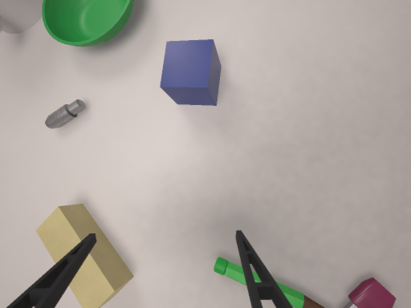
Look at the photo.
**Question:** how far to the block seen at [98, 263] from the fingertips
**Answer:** 74 mm

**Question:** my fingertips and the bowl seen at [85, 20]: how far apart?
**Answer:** 234 mm

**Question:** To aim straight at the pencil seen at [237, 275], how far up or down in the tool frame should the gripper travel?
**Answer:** 42 mm down

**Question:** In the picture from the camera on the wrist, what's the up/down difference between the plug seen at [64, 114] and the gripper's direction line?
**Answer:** 60 mm up

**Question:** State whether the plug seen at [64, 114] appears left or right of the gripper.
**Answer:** left

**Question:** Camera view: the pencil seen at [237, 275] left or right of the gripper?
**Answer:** right

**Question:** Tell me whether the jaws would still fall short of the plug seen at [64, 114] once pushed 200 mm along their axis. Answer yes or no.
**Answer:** no

